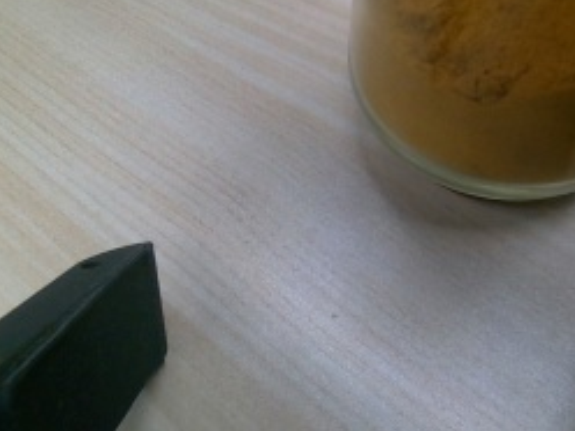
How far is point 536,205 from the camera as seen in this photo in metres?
0.132

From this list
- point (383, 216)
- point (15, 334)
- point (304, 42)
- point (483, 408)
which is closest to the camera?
point (15, 334)

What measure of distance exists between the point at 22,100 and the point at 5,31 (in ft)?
0.113

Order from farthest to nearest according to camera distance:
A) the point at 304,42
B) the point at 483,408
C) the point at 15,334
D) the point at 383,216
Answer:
the point at 304,42
the point at 383,216
the point at 483,408
the point at 15,334

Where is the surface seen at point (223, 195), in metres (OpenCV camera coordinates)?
(-0.017, -0.005, 0.144)

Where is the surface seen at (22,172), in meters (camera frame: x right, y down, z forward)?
(-0.074, -0.012, 0.155)

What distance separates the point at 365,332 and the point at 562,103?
0.069 meters

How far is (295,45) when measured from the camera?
17.0 centimetres

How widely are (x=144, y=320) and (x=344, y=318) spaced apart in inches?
2.00

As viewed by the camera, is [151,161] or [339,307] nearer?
[339,307]

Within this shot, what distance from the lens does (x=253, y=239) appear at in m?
0.136

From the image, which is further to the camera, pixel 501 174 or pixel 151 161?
pixel 151 161

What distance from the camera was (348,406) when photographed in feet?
0.367

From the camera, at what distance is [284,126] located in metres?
0.154

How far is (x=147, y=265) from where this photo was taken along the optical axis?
9.1 centimetres

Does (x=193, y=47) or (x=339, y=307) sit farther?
(x=193, y=47)

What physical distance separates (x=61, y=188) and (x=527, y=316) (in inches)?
5.11

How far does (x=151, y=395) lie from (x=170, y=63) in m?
0.104

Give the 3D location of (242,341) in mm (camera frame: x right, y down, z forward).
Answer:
(-10, 30, 123)

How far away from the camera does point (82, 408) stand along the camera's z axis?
0.073m

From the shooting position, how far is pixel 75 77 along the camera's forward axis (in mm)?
172

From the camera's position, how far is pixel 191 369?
0.121m

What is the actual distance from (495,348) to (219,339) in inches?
2.60
